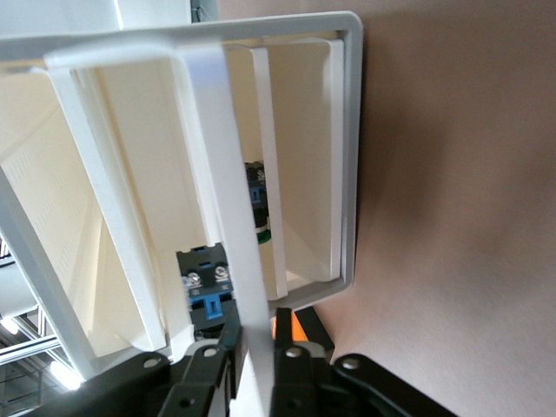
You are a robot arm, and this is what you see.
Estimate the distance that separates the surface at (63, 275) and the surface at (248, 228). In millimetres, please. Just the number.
250
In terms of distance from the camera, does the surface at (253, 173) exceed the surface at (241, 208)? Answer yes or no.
yes
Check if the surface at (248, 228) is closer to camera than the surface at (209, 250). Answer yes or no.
yes
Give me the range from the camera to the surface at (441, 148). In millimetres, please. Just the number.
234
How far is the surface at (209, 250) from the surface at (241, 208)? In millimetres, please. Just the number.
100
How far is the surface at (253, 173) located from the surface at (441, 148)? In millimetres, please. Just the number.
160
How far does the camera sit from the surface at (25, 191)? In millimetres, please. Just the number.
254
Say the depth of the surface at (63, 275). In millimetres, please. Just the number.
296
